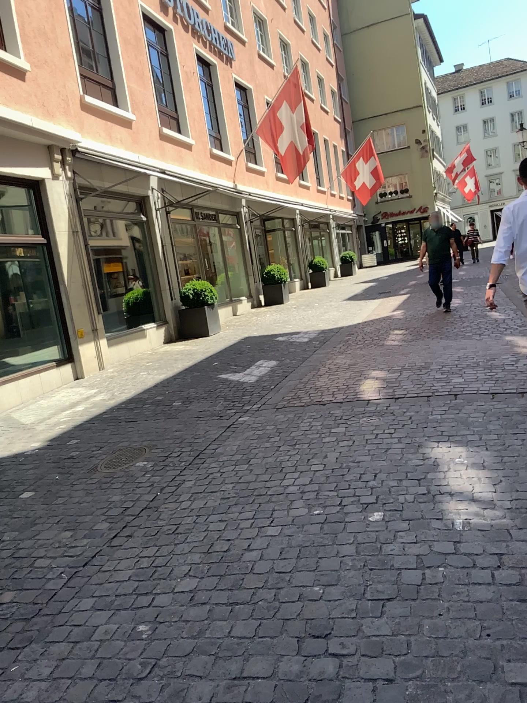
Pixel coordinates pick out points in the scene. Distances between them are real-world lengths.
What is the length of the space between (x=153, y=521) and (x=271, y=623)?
127 centimetres

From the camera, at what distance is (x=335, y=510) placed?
296cm

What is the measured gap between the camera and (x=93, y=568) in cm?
280

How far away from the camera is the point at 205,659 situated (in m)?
1.99

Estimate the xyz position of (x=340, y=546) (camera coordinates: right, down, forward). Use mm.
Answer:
(334, 869, 2590)

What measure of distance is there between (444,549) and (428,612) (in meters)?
0.44

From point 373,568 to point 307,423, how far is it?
7.49 feet

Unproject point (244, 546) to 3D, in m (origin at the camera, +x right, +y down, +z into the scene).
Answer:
(-0.09, 0.92, 2.75)

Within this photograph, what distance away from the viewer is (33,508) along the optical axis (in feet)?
12.1

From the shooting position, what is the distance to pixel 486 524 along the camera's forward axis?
8.57 ft

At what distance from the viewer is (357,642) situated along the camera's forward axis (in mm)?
1940

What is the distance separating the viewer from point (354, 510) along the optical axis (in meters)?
2.92

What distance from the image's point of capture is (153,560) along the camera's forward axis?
109 inches

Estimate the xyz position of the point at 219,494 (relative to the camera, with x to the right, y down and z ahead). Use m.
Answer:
(-0.26, 0.85, 3.45)

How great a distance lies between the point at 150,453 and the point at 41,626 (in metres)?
2.10

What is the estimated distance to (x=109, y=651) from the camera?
214cm
